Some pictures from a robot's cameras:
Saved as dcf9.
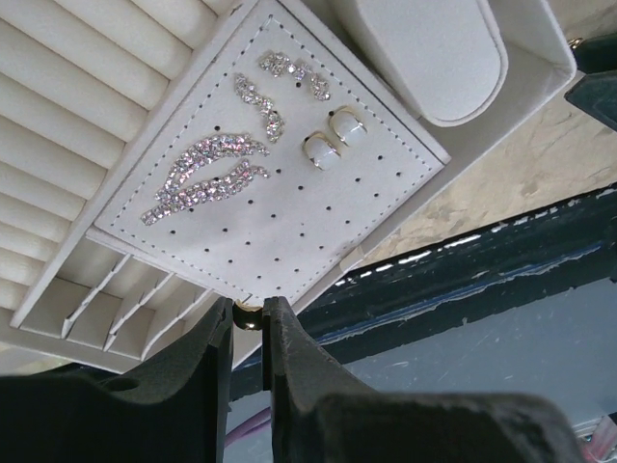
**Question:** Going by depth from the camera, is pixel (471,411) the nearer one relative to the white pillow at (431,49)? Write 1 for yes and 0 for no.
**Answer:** 1

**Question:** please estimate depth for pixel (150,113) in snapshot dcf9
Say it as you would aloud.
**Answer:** Thirteen centimetres.

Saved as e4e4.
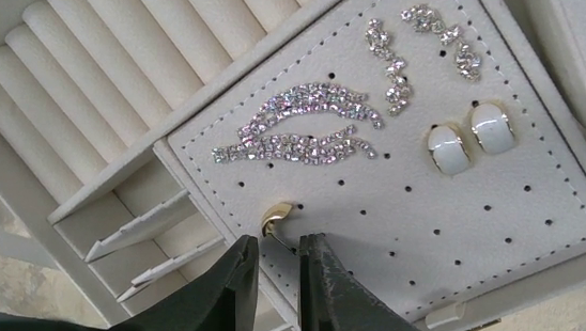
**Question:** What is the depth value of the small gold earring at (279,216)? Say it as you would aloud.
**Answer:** Fifteen centimetres.

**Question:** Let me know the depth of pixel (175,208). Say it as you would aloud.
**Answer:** Seventeen centimetres.

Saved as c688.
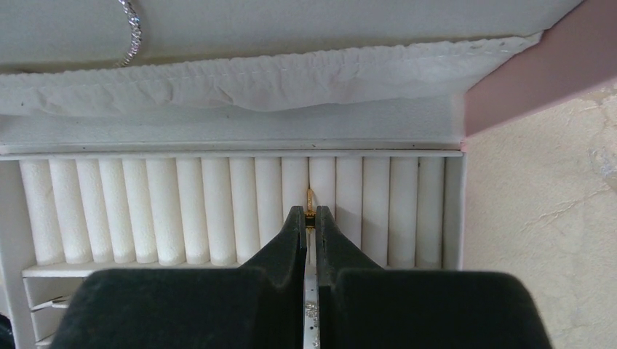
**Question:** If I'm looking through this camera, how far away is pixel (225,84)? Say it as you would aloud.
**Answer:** Ten centimetres.

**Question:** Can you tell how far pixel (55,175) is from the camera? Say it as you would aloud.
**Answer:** Sixteen centimetres.

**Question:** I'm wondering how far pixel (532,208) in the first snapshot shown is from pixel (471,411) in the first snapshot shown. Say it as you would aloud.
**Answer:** Thirty-four centimetres.

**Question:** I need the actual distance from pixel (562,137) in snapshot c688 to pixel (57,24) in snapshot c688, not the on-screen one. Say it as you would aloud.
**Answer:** Twenty-six centimetres.

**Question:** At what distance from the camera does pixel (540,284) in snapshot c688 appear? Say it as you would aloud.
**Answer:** Twenty-three centimetres.

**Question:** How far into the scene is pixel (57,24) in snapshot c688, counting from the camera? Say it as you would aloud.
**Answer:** Eight centimetres.

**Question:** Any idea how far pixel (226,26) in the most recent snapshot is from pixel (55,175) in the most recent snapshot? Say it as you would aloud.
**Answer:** Fourteen centimetres.

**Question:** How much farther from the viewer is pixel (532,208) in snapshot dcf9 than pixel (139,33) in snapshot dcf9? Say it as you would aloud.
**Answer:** Twenty-one centimetres.

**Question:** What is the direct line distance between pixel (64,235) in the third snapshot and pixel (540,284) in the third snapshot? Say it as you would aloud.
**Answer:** Thirty-one centimetres.

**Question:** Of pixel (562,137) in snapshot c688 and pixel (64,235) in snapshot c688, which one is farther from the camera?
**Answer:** Pixel (562,137) in snapshot c688.

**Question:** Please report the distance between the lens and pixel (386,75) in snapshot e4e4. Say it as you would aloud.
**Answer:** Thirteen centimetres.

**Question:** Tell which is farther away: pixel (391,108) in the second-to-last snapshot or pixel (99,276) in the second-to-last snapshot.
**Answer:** Pixel (99,276) in the second-to-last snapshot.

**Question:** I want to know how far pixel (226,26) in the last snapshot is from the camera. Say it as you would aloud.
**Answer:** Eight centimetres.

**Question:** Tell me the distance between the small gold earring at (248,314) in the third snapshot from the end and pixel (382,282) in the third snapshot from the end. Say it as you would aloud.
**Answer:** Twenty-two centimetres.

